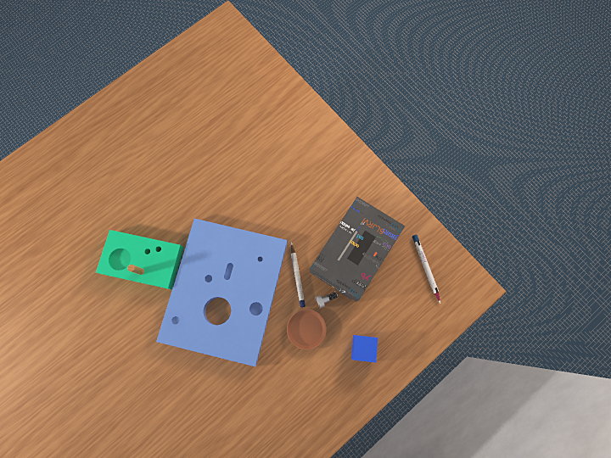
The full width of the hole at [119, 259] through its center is 1.5 in.
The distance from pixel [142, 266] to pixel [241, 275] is 6.7 in.
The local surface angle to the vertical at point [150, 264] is 90 degrees.
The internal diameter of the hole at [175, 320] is 0.5 in.
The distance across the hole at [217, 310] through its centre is 1.8 in.
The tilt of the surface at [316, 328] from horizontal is 0 degrees.
